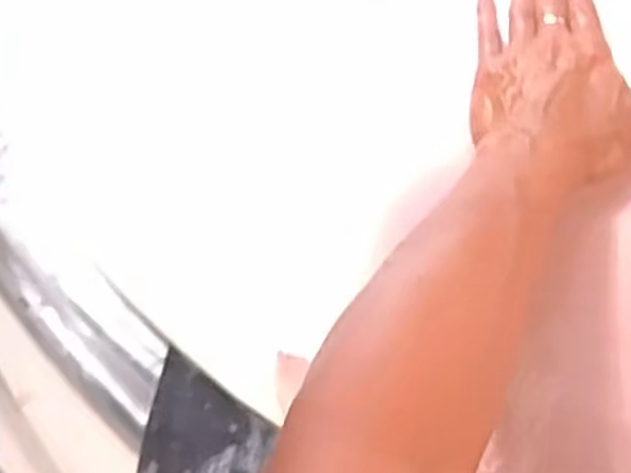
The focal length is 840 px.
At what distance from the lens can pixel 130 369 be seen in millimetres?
566

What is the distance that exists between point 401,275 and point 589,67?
0.20m

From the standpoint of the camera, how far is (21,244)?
2.016 feet

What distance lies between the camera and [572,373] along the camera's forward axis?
453 millimetres

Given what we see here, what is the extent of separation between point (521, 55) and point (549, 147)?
85 mm

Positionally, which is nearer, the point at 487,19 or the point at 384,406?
the point at 384,406

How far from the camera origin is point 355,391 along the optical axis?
0.29 meters

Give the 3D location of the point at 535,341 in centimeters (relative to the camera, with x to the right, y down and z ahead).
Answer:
(12.3, 5.9, 45.8)

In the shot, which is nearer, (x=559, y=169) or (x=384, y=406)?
(x=384, y=406)

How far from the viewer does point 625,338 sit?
44.7 centimetres

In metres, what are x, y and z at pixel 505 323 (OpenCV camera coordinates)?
(0.081, 0.037, 0.351)

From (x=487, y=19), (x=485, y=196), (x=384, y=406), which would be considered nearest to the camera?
(x=384, y=406)

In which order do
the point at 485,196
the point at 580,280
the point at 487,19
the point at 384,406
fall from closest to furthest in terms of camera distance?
the point at 384,406 → the point at 485,196 → the point at 580,280 → the point at 487,19

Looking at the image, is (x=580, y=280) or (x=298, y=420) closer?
(x=298, y=420)

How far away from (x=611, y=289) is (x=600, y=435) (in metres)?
0.08

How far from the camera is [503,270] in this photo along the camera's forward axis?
14.20 inches

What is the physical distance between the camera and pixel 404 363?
0.30 metres

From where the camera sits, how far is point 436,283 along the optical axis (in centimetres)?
33.7

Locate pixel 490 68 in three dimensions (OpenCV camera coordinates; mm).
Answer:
(104, -100, 491)

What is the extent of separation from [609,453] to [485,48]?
9.85 inches

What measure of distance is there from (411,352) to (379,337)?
1.6 centimetres

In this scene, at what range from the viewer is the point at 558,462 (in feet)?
1.48

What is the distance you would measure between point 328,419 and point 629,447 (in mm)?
233
